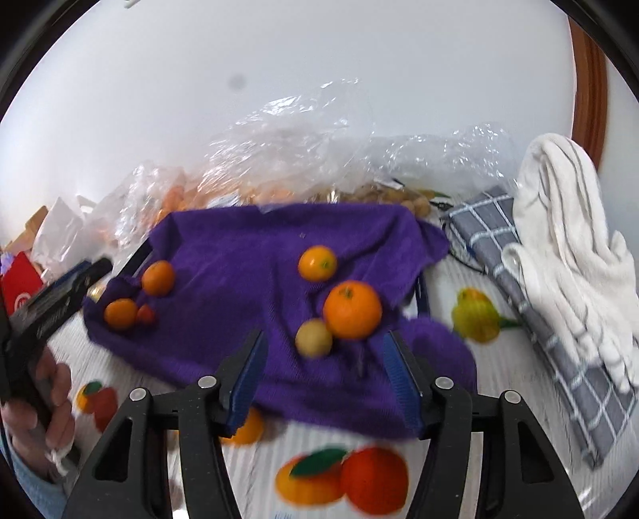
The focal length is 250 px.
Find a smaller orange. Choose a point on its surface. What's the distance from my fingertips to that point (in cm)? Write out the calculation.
Where the fingertips would meet: at (326, 339), depth ≈ 12.9 cm
Smaller orange: at (318, 263), depth ≈ 20.9 cm
Ahead = object depth − fingertip depth = 20.9 − 12.9 = 8.0 cm
Right of the fingertips ≈ -0.6 cm
Down from the fingertips ≈ -4.3 cm
Distance = √(ahead² + right² + down²) = √(8.0² + (-0.6)² + (-4.3)²) = 9.1 cm
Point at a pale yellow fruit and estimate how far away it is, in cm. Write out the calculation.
Position in the image: (313, 337)
Opposite edges: (306, 321), (320, 357)
Size in the image = √((320 − 306)² + (357 − 321)²) = 39 px
True size ≈ 2.8 cm
Depth = focal length × true size ÷ size in the image = 250 × 2.8 ÷ 39 = 17.9 cm
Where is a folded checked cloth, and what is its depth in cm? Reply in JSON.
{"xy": [512, 283], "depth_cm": 17.2}
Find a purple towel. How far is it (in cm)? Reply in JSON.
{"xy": [248, 248], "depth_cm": 27.3}
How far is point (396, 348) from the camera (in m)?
0.09
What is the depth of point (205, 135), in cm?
32.7
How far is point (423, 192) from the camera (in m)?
0.30
